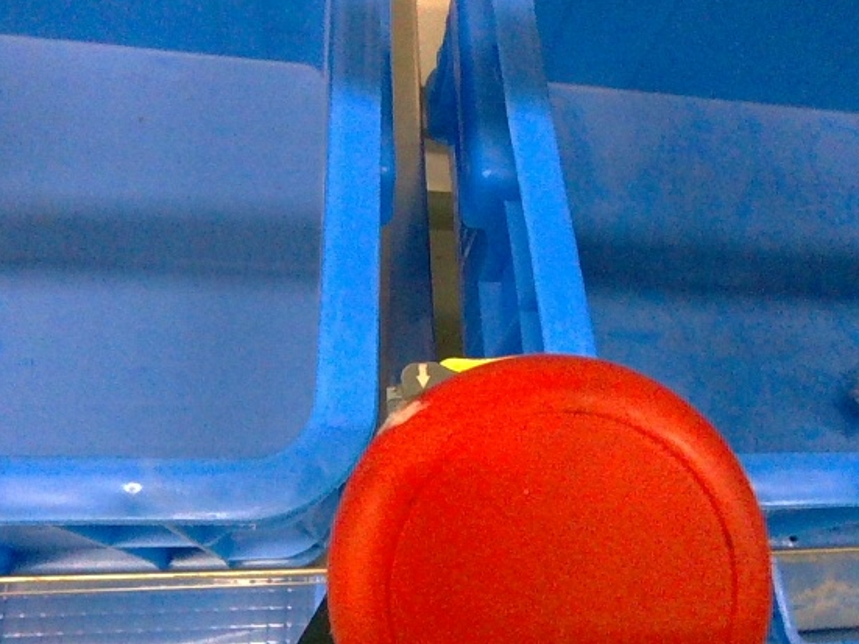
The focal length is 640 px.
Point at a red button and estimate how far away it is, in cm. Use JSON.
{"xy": [549, 548], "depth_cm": 5.5}
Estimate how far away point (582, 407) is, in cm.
6.0
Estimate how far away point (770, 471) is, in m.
0.164
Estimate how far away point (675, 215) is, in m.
0.402
